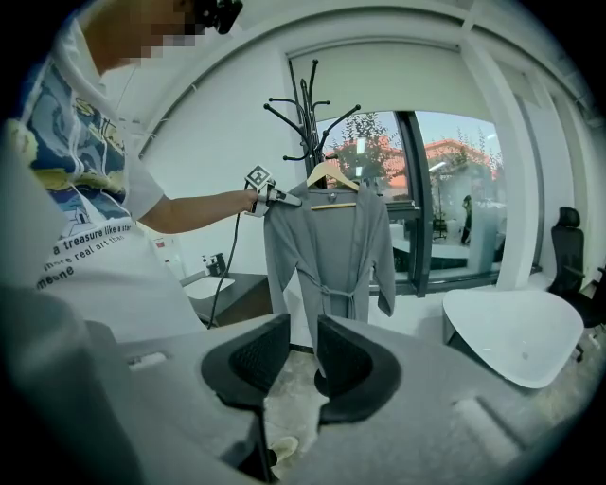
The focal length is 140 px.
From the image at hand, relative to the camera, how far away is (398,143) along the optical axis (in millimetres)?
758

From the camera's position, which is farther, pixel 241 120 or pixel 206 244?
pixel 206 244

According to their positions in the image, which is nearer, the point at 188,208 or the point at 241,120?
the point at 188,208

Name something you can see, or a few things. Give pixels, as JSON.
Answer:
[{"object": "black rack", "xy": [309, 98]}]

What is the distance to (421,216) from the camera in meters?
0.778

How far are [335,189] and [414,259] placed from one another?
3.008ft

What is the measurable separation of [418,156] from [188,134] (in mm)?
1891

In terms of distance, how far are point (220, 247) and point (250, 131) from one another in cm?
87.3

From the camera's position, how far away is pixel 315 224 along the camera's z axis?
0.489 metres

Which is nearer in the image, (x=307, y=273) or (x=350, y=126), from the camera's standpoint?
(x=307, y=273)

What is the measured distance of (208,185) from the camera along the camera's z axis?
953 mm

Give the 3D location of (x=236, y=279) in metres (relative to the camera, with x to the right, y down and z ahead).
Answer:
(-0.456, 0.250, 0.891)

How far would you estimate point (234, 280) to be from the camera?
2.880ft

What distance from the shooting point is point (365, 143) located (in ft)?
2.690

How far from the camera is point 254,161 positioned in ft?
2.637

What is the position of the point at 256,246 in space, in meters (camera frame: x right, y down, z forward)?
(-0.316, 0.027, 0.910)

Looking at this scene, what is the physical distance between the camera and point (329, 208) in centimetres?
48.5

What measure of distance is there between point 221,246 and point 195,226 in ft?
2.399
